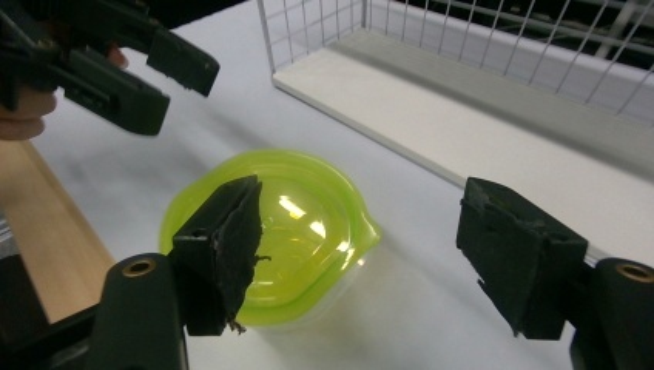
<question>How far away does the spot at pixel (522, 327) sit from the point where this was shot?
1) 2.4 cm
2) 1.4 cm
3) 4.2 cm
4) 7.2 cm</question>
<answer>4</answer>
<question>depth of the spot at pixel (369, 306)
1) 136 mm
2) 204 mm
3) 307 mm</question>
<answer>2</answer>
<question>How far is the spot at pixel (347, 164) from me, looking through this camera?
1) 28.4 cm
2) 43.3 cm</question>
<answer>1</answer>
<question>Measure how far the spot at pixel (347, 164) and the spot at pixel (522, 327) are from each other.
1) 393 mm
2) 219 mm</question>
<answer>2</answer>
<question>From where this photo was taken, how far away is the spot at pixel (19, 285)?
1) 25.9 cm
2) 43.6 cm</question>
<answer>1</answer>
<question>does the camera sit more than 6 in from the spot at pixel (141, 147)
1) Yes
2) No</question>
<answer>1</answer>
